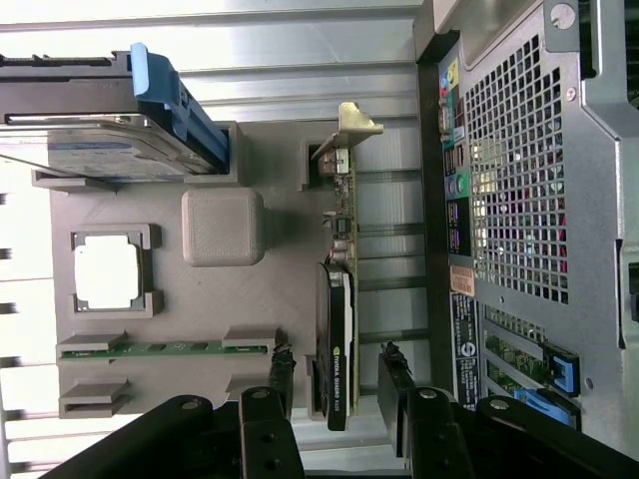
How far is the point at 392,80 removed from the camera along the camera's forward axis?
0.940 ft

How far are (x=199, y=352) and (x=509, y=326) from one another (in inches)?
7.52

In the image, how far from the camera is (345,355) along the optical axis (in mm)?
212

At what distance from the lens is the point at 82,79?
0.130m

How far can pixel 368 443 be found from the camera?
0.974 ft

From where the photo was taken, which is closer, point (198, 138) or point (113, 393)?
point (198, 138)

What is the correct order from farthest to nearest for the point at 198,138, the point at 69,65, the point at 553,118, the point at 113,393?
the point at 113,393 > the point at 198,138 > the point at 553,118 > the point at 69,65

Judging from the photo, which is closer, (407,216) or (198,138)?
(198,138)

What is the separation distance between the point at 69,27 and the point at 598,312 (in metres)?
0.364

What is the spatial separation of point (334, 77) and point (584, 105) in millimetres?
185

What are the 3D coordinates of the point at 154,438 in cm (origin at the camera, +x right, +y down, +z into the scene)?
(-3.6, 4.2, 8.4)

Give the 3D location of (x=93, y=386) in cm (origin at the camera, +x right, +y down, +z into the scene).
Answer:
(-16.1, 10.2, 27.9)

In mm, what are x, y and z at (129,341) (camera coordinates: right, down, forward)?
(-137, 71, 282)

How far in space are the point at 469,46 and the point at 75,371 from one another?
1.124 feet

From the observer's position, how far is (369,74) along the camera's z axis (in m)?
0.286

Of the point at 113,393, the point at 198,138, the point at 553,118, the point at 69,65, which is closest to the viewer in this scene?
the point at 69,65

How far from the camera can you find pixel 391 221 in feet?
0.955

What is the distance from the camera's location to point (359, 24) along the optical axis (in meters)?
0.284

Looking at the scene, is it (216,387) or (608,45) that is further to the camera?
(216,387)

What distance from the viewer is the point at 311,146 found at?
0.804ft

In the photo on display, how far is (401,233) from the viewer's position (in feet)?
0.956

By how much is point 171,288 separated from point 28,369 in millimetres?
127

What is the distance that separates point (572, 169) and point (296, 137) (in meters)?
0.183
